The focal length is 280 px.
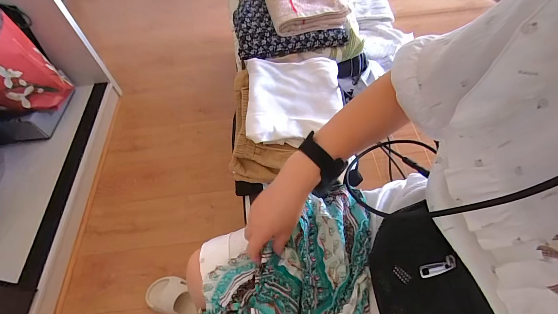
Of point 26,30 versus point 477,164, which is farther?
point 26,30

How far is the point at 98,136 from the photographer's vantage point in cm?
131.0

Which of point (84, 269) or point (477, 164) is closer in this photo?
point (477, 164)

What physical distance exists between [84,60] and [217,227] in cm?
94.4

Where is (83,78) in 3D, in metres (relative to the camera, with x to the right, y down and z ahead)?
(-0.900, -0.362, 1.271)

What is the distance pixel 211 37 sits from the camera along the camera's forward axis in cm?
162.7

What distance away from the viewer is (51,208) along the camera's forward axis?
45.04 inches

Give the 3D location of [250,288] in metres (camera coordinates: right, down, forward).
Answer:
(-0.043, 0.198, 0.415)

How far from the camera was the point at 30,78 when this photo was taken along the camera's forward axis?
97.2 centimetres

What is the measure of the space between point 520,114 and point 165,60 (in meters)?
1.65

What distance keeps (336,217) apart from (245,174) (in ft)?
0.65

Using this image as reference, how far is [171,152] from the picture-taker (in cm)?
121.4

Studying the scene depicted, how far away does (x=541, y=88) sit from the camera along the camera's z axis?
0.661ft

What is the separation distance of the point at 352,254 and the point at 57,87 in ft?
4.13

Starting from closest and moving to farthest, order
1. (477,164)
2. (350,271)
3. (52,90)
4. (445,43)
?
(477,164), (445,43), (350,271), (52,90)

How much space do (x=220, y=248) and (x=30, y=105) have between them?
3.477ft

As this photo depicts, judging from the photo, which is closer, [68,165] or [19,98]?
[19,98]

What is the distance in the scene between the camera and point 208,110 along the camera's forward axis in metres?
1.37

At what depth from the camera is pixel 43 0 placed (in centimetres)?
99.1

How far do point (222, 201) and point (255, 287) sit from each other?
0.69m

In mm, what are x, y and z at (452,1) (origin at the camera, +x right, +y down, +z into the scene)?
(591, -529, 940)

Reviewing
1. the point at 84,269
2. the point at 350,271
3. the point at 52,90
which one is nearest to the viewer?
the point at 350,271

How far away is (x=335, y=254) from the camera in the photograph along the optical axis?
401mm
